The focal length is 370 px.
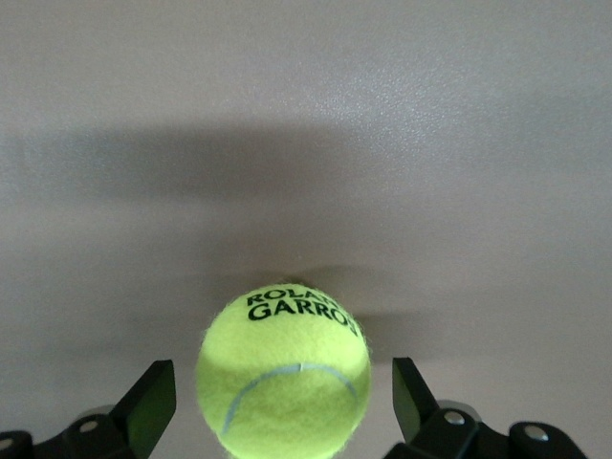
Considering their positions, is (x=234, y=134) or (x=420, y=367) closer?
(x=234, y=134)

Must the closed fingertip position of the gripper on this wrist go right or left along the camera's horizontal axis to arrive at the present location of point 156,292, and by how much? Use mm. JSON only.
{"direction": "left", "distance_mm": 60}

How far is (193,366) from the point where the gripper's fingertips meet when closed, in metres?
0.050

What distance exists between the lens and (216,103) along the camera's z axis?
153mm

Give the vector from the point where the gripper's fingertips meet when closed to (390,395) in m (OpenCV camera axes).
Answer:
(0.052, 0.023, 0.022)

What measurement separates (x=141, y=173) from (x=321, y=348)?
0.349 feet

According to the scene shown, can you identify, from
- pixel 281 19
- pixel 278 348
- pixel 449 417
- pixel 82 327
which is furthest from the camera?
pixel 82 327

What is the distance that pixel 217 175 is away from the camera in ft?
0.525

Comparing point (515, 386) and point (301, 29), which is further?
point (515, 386)

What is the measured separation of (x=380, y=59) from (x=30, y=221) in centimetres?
16.8

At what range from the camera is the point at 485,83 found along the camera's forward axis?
15.1 centimetres

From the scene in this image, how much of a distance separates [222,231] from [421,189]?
9.0 centimetres

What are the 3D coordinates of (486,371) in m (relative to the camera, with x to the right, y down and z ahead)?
(0.089, 0.070, 0.183)

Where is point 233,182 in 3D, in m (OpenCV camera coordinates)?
(-0.032, -0.021, 0.161)

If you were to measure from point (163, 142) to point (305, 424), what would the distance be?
124 mm

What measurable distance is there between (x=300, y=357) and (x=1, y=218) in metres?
0.149

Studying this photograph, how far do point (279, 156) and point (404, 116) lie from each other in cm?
5.5

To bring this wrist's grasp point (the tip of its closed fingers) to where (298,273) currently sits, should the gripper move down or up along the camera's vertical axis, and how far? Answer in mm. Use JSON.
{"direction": "up", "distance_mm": 40}

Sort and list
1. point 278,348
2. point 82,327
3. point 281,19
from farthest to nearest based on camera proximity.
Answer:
1. point 82,327
2. point 281,19
3. point 278,348

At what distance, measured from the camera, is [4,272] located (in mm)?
171

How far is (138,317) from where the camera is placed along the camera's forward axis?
0.176 metres

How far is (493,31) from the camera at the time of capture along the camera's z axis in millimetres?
147

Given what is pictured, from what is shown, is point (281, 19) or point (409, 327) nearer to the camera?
point (281, 19)

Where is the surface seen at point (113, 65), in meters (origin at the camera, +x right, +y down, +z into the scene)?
(-0.080, -0.068, 0.150)

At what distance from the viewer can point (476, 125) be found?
155 mm

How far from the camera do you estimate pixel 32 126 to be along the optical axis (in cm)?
15.5

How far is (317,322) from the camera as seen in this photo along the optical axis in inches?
5.25
